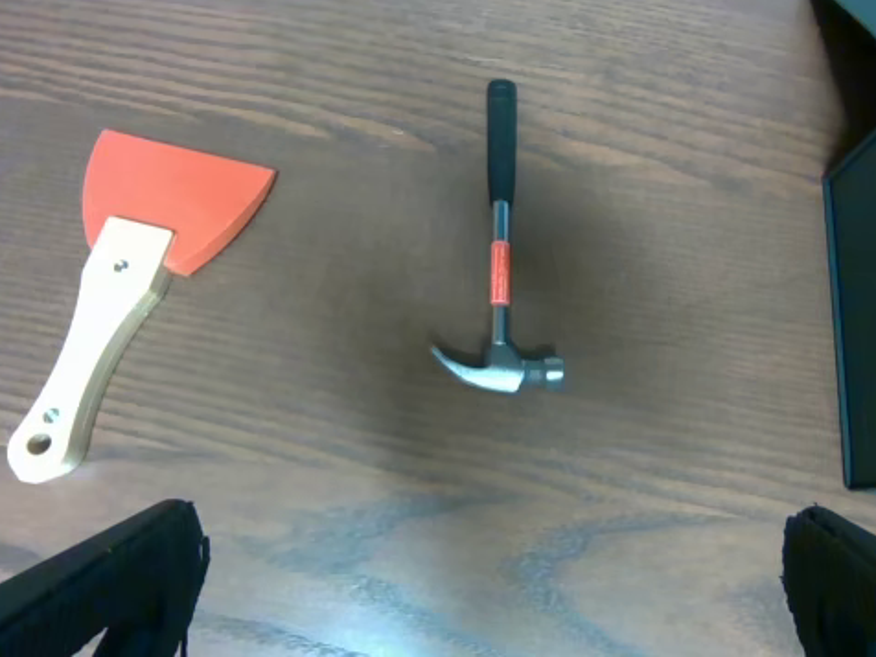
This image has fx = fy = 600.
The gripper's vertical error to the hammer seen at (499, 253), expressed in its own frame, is 1.2 inches down.
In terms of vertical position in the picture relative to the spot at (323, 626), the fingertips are further up.
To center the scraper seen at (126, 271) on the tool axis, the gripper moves 7.2 inches to the left and 1.3 inches down.
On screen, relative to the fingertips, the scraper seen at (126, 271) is higher.
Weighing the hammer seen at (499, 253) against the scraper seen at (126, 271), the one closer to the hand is the hammer.
